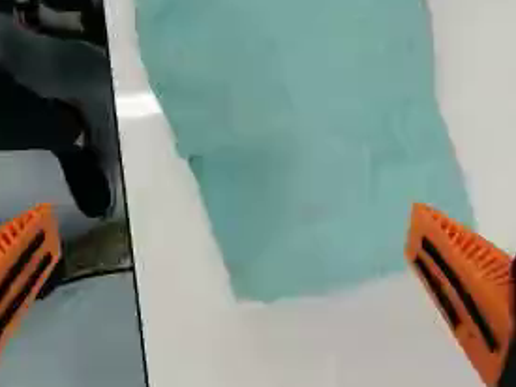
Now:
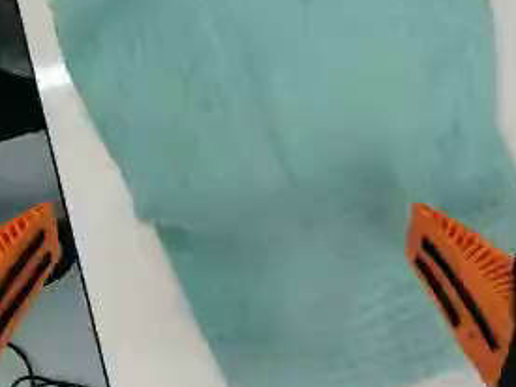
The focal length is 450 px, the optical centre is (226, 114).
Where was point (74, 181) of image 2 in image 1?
[129, 126]
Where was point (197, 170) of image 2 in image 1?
[227, 116]
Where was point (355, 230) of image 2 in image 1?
[335, 165]
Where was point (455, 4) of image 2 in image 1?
[407, 17]
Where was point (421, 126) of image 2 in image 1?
[383, 96]
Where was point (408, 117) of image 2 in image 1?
[374, 89]
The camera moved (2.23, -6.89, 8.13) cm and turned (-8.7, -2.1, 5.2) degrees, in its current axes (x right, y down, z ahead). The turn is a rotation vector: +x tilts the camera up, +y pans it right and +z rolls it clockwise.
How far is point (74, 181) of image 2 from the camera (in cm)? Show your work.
Match in image 1: (129, 126)
Lens distortion: small
Without the rotation = (129, 126) rotated by (8.7, 2.1, -5.2) degrees = (144, 66)
Parallax in y = 66 - 181 = -115 px
Pixels from centre = 66 - 114 = -48 px
Depth = (focal length · move down - pixels from centre · move ahead) / parallax = (450 · (-6.89) - (-48) · 8.13) / (-115) = (-3100.5 - (-390.24)) / (-115) = -2710.26 / (-115) = 23.6 cm
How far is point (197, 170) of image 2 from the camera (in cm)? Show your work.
Match in image 1: (227, 116)
Lens distortion: small
Without the rotation = (227, 116) rotated by (8.7, 2.1, -5.2) degrees = (241, 46)
Parallax in y = 46 - 170 = -124 px
Pixels from centre = 46 - 114 = -68 px
Depth = (focal length · move down - pixels from centre · move ahead) / parallax = (450 · (-6.89) - (-68) · 8.13) / (-124) = (-3100.5 - (-552.84)) / (-124) = -2547.66 / (-124) = 20.5 cm
